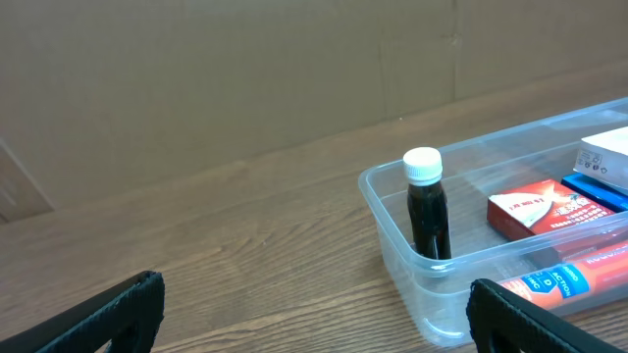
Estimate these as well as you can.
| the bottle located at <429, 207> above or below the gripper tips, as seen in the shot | above |
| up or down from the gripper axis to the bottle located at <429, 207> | down |
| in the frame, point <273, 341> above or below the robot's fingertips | below |
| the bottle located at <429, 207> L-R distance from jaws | 93 mm right |
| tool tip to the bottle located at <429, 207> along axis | 153 mm |
